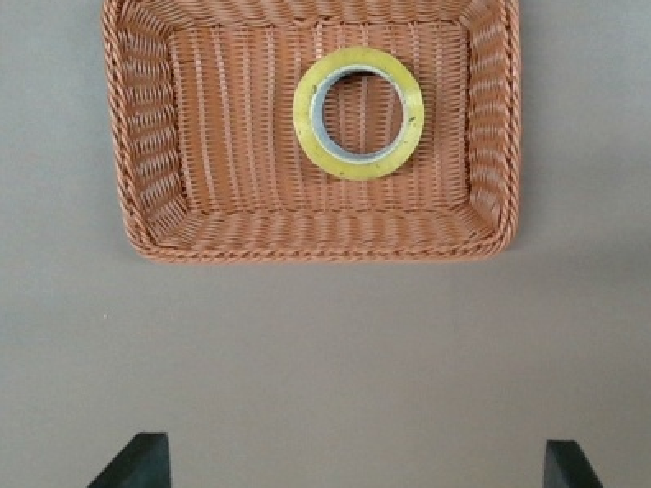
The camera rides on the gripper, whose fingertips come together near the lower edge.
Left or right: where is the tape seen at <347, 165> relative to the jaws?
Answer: Left.
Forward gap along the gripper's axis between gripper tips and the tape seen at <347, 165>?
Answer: 0.394 meters.
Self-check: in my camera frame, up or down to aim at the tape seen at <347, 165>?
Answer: Up.
